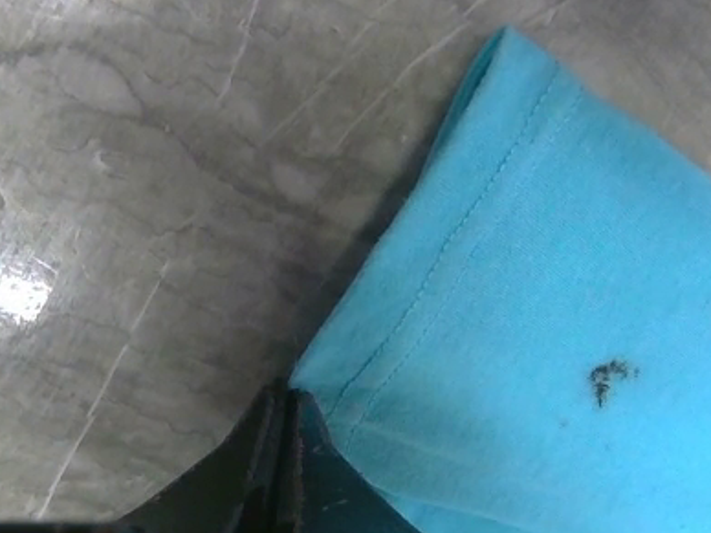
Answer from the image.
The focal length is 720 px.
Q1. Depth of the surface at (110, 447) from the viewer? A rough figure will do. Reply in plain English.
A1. Along the camera's viewing axis, the surface at (110, 447) is 14 cm out.

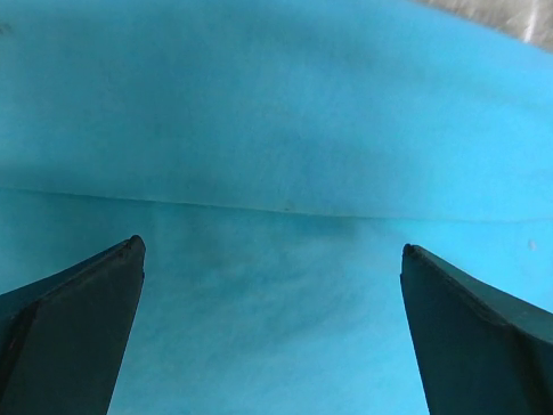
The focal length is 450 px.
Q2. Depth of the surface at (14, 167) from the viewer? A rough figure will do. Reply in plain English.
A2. Along the camera's viewing axis, the surface at (14, 167) is 14 cm out.

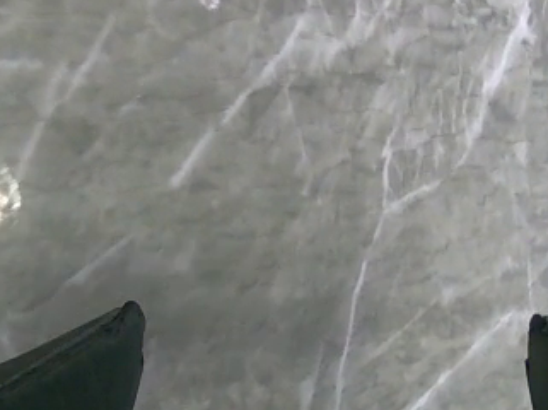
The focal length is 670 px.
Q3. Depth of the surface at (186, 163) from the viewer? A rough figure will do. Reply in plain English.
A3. Along the camera's viewing axis, the surface at (186, 163) is 23 cm out.

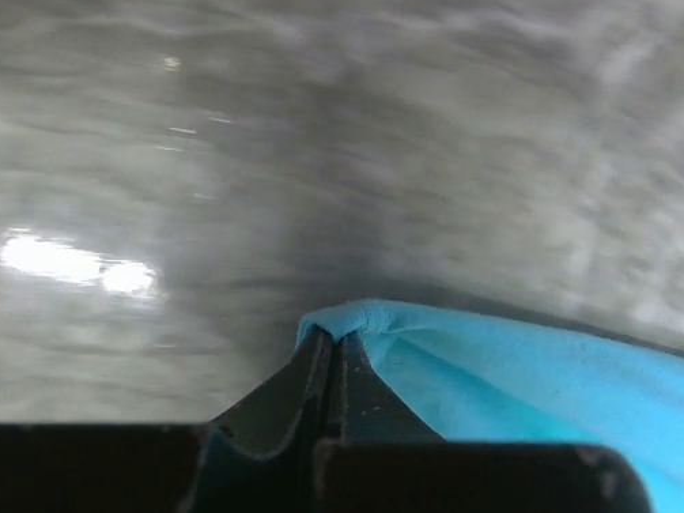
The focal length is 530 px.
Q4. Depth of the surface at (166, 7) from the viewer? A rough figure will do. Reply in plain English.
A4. Along the camera's viewing axis, the surface at (166, 7) is 13 cm out.

